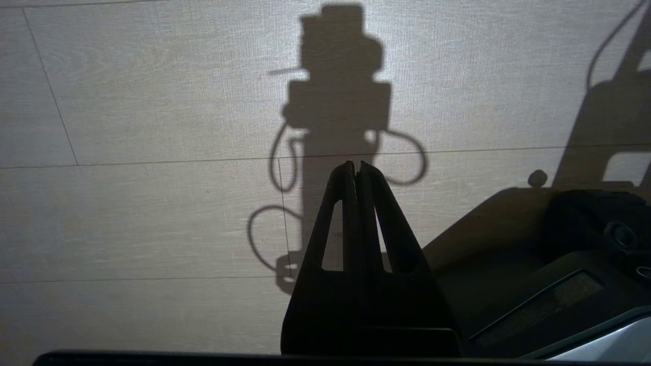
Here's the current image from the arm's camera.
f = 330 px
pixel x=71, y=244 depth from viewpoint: 51.7 centimeters
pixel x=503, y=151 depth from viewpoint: 44.5 centimeters
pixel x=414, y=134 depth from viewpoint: 43.8 centimeters
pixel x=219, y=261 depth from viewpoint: 51.8 centimeters
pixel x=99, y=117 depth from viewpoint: 43.7 centimeters
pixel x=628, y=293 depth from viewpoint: 25.0 centimeters
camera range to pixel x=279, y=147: 44.6 centimeters
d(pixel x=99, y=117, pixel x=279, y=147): 24.3 centimeters
